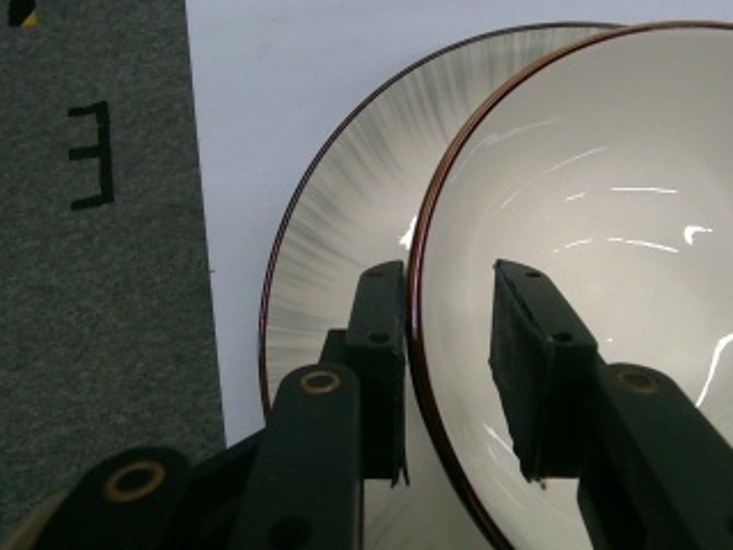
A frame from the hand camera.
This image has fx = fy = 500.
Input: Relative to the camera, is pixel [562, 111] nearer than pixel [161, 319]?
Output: Yes.
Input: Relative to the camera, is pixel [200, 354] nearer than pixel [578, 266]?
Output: No.
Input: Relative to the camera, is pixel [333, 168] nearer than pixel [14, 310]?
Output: Yes.
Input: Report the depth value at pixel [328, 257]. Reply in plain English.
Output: The camera depth at pixel [328, 257] is 5.5 in.
